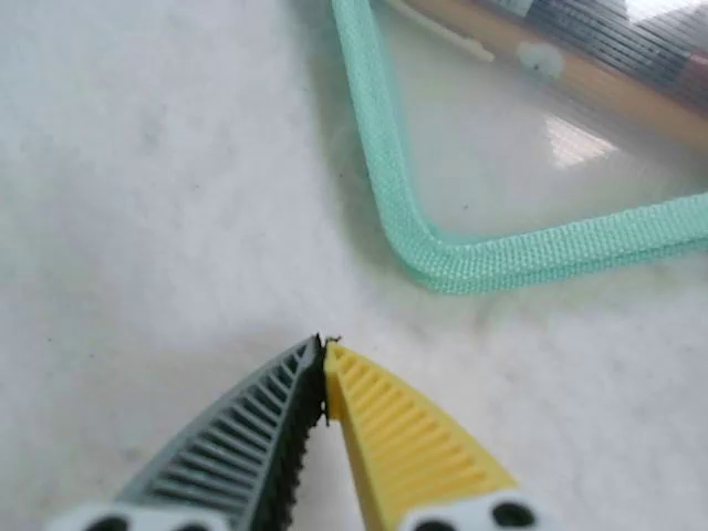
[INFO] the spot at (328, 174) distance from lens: 6.2 inches
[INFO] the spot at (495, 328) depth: 5.7 inches
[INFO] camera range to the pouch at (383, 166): 6.1 inches
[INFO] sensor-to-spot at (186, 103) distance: 6.5 inches
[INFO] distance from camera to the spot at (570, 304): 5.6 inches
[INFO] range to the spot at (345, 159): 6.2 inches
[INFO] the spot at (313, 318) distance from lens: 5.9 inches
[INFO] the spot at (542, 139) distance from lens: 5.9 inches
